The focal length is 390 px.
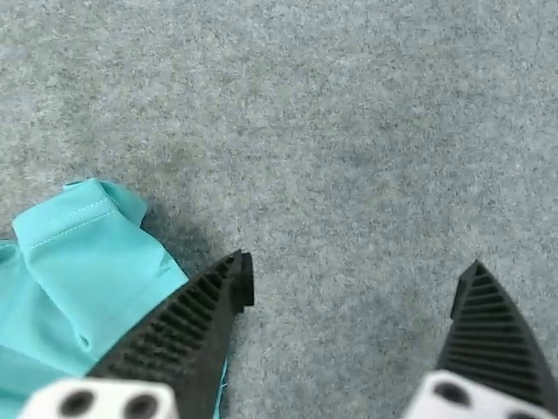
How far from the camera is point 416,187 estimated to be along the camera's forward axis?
229 millimetres

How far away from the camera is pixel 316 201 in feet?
0.74

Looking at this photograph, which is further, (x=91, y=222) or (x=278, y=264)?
(x=278, y=264)

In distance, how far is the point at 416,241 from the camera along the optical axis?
226 millimetres

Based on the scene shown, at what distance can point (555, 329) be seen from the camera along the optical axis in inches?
8.83

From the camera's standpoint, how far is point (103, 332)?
0.545 feet

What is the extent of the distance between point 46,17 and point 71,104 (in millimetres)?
54

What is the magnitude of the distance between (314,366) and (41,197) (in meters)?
0.18

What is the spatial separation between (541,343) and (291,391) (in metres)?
0.14

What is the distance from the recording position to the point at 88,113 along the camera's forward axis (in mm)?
225

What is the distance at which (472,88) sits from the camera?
0.24 m

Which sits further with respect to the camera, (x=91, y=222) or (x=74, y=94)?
(x=74, y=94)

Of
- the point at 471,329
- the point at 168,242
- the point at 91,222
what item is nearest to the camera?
the point at 471,329

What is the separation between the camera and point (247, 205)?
8.78 inches

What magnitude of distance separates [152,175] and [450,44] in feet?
0.63

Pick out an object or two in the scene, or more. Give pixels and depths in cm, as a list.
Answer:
- teal shirt (70, 263): 16.8 cm

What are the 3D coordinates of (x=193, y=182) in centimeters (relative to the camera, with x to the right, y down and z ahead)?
(-4.6, -1.2, 22.3)

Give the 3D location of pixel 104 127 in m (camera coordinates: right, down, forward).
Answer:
(-0.096, -0.043, 0.225)
